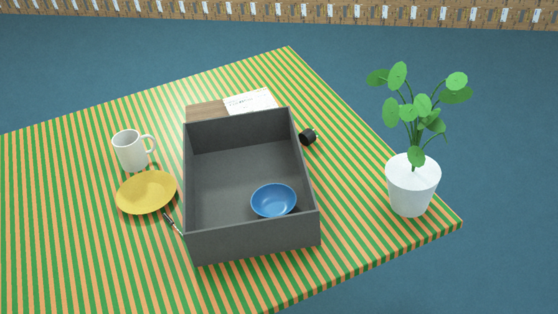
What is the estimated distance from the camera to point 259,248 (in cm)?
110.8

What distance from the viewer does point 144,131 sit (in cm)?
152.3

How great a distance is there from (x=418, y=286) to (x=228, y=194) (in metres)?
1.077

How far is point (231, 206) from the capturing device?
124.5 cm

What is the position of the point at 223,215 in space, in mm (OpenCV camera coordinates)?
(-140, 148, 1226)

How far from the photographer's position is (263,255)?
1126 millimetres

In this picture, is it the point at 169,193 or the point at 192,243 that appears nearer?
the point at 192,243

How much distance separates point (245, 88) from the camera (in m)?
1.652

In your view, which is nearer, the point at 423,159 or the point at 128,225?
the point at 423,159

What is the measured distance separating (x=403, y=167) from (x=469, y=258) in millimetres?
1124

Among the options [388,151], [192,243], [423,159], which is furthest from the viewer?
[388,151]

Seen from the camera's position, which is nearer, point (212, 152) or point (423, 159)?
point (423, 159)

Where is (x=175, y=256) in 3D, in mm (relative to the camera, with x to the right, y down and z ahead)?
(-247, 237, 1150)

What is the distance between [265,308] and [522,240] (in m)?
1.518

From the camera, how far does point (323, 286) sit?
106.4 centimetres

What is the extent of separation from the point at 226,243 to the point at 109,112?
2.570 ft

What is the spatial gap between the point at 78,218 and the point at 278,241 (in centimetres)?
55.5

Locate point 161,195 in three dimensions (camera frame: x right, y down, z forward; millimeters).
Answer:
(-316, 105, 1299)

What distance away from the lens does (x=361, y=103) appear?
2.921 meters

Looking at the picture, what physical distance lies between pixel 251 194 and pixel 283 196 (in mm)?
88

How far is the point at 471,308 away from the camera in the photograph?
188.0 cm

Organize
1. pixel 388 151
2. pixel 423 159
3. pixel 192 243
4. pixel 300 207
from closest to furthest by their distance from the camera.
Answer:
1. pixel 423 159
2. pixel 192 243
3. pixel 300 207
4. pixel 388 151

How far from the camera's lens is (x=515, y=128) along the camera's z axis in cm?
263.0
